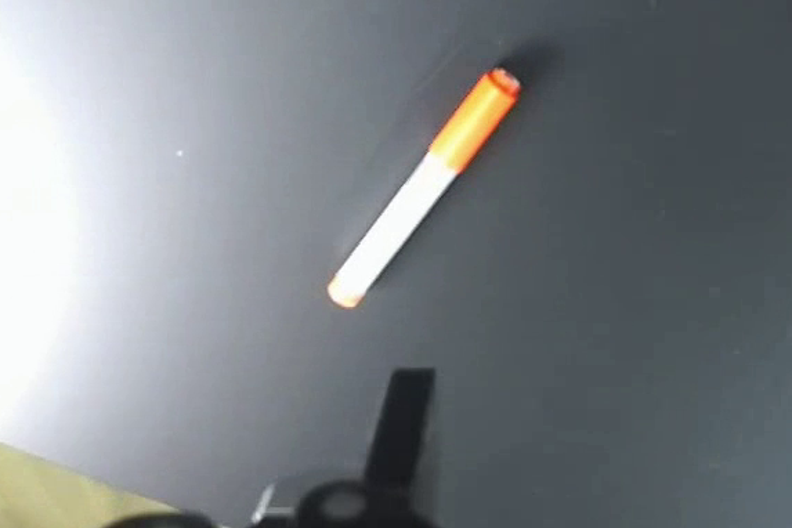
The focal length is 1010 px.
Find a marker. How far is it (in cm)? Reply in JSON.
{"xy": [487, 102], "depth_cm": 44.6}
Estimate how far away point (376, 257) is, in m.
0.49
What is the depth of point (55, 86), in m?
0.43
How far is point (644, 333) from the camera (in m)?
0.56
